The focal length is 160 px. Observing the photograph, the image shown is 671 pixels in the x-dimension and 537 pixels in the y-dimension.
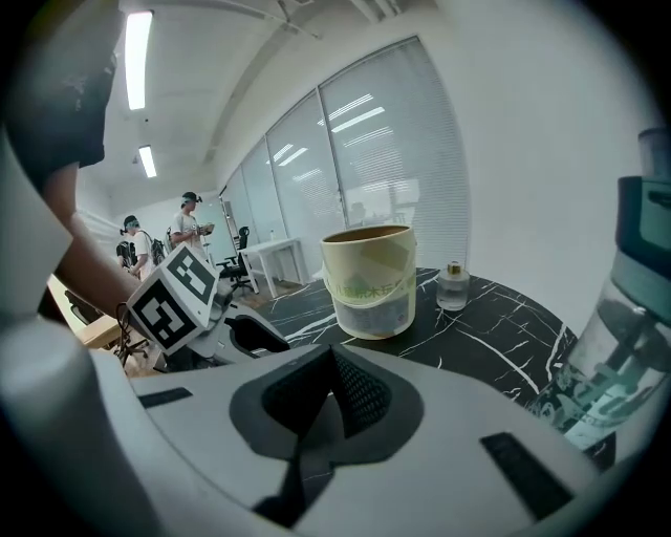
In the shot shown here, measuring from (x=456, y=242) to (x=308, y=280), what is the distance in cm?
192.8

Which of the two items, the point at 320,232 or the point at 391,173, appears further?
the point at 320,232

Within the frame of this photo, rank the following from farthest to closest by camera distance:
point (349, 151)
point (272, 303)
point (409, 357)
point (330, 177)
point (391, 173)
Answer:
point (330, 177), point (349, 151), point (391, 173), point (272, 303), point (409, 357)

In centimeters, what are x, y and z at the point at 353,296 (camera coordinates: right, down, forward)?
(2.9, 4.7, 25.2)

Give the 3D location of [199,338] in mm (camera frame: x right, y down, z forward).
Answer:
(-136, 71, 121)

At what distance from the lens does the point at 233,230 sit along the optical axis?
3.640 meters

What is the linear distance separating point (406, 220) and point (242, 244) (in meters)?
2.671

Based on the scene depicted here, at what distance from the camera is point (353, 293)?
25.0cm

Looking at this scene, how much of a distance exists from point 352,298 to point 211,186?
5119 mm

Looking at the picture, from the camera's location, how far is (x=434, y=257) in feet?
3.834

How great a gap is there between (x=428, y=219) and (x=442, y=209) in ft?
0.449

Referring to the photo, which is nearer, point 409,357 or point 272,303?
point 409,357

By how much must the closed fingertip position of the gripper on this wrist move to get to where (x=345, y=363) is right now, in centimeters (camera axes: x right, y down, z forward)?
(1.3, 0.6, -1.8)

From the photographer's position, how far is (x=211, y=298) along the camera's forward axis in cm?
13.6

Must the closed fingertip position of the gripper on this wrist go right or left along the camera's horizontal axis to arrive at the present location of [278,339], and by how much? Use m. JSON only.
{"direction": "left", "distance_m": 0.081}

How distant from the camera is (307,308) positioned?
428 millimetres

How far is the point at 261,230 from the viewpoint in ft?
8.967

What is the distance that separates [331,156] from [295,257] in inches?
55.37

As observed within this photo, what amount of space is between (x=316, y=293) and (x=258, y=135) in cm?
279.6

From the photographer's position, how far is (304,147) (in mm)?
1545

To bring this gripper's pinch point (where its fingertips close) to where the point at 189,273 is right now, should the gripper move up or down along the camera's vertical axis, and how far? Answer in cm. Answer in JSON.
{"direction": "up", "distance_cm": 4.7}

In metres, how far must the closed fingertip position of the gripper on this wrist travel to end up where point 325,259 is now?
0.181

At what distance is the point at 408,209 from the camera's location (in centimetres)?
117.1

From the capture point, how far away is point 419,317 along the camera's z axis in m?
0.304

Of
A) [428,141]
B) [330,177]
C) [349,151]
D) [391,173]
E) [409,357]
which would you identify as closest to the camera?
[409,357]

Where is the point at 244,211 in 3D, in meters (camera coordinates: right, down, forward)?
(-1.892, -1.162, 2.927)
